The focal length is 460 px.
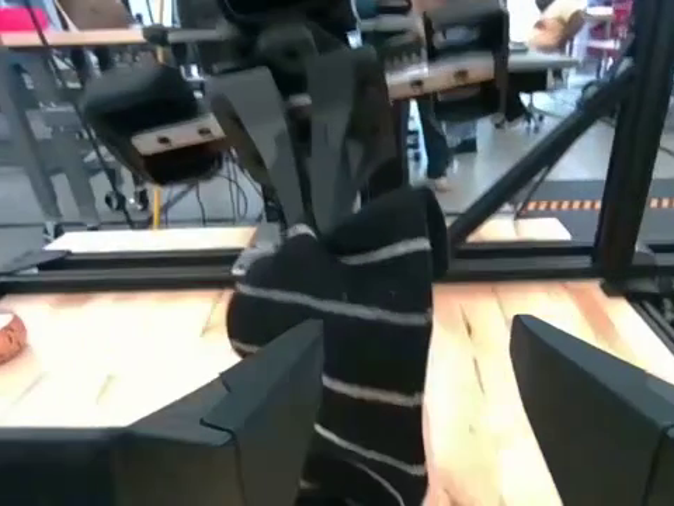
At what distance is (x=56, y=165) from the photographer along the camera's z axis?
2.414m

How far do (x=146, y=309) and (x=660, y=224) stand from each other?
7.746 ft

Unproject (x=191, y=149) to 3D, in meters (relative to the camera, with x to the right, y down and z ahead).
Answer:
(-0.070, -0.050, 0.229)

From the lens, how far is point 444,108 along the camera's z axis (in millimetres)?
220

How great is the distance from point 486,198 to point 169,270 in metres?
0.397

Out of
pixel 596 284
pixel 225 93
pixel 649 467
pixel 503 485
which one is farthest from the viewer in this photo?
pixel 596 284

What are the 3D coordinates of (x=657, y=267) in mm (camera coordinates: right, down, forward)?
(375, 17, 494)

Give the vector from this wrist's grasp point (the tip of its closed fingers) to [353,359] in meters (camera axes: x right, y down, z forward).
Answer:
(-0.015, 0.016, 0.046)

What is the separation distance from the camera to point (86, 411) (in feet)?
1.316

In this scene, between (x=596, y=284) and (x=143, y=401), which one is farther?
(x=596, y=284)

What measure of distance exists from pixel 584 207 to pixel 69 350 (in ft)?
7.951

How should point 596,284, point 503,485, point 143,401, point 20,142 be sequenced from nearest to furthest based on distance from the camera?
point 503,485 → point 143,401 → point 596,284 → point 20,142

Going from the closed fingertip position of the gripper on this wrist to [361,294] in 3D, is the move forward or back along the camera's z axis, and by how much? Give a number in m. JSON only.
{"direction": "forward", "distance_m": 0.044}

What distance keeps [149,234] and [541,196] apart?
7.568 feet

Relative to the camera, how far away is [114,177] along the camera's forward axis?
272.0 cm

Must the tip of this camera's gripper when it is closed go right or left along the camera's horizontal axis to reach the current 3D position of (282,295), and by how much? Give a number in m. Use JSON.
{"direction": "left", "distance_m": 0.039}

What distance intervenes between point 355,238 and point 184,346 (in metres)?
0.367

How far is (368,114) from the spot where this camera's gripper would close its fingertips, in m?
0.114

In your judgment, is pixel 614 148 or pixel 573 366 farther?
pixel 614 148

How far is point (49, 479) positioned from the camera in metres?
0.037

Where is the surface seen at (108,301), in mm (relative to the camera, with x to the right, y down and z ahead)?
(-266, 57, 562)

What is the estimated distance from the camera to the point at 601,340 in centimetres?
41.8

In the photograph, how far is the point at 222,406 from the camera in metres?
0.065

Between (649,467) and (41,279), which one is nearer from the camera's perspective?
(649,467)

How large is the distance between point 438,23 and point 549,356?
6.00 inches

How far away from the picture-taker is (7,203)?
3.024 meters

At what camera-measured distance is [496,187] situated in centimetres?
50.3
